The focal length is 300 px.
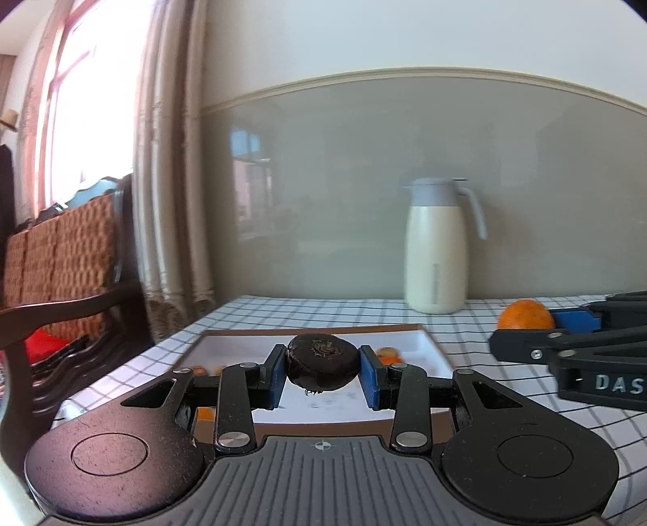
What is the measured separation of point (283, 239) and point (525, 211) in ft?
1.99

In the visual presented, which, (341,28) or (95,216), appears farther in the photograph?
(95,216)

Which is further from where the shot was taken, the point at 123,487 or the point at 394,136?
the point at 394,136

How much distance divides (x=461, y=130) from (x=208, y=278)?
29.18 inches

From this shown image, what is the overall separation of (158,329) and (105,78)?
1.29 m

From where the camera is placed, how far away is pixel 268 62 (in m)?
0.68

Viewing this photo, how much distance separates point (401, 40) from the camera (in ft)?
1.89

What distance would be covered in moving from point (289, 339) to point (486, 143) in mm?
609

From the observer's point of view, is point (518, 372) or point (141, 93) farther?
point (141, 93)

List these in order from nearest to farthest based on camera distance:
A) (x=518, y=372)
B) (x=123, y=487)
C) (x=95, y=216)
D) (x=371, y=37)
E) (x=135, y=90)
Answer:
(x=123, y=487), (x=518, y=372), (x=371, y=37), (x=135, y=90), (x=95, y=216)

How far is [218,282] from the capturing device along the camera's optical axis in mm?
834

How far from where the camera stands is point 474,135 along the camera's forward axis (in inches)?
22.99

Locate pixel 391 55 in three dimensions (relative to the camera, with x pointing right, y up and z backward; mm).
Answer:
(172, 565, -594)

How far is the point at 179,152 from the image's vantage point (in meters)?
0.69

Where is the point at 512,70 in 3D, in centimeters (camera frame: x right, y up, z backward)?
(48.1, 53.0, -51.3)

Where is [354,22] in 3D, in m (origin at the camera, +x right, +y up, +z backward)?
(0.084, 0.691, -0.592)

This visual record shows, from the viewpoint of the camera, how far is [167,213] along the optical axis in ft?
2.24

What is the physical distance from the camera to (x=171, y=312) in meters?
0.72

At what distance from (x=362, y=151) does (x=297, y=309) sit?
39.7cm

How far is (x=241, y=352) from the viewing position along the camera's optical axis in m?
0.44

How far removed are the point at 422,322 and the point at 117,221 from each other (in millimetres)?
853

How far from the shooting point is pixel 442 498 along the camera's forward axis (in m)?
0.04

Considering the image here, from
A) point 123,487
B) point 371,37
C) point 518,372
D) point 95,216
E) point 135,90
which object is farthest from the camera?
point 95,216
